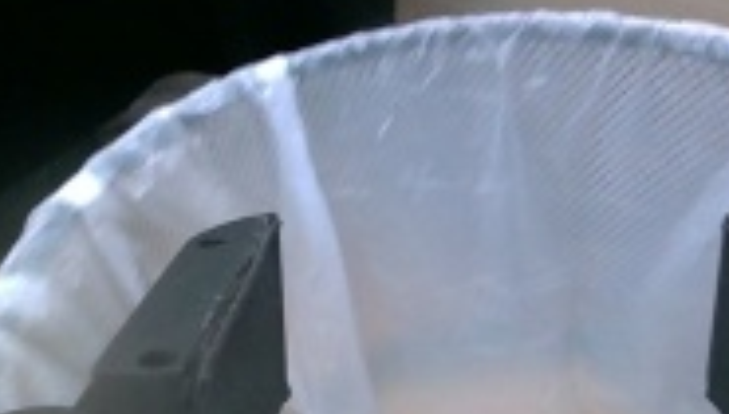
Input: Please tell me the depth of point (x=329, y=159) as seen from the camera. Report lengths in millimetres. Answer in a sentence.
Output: Point (x=329, y=159) lies at roughly 279 mm from the camera.
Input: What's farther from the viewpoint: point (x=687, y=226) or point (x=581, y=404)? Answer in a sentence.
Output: Of point (x=687, y=226) and point (x=581, y=404), the one with the larger depth is point (x=581, y=404).
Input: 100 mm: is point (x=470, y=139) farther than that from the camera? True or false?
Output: True
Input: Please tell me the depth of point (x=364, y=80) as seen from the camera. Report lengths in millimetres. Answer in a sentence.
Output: Relative to the camera, point (x=364, y=80) sits at a depth of 276 mm.
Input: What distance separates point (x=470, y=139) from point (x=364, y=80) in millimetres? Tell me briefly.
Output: Straight-line distance, point (x=470, y=139) to point (x=364, y=80): 42 mm.
